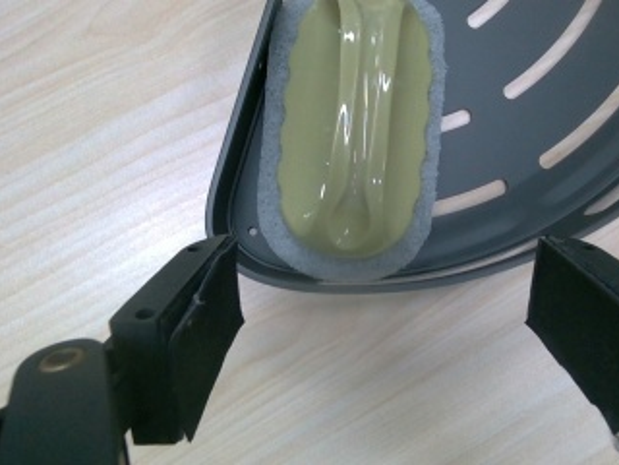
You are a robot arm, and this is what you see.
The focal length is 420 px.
How much distance separates the camera from pixel column 436, row 293?
0.21 m
Is pixel column 254, row 299 less than 0.1 m out from the lens?
No
Depth of pixel column 362, row 270 from the viewer?
0.18 m
Pixel column 45, row 330 is less than 0.5 m from camera, true?
Yes
Can you tell how far pixel column 6, row 212 is from the camera?
0.21 m
Depth to pixel column 88, row 22, please.
0.21 m
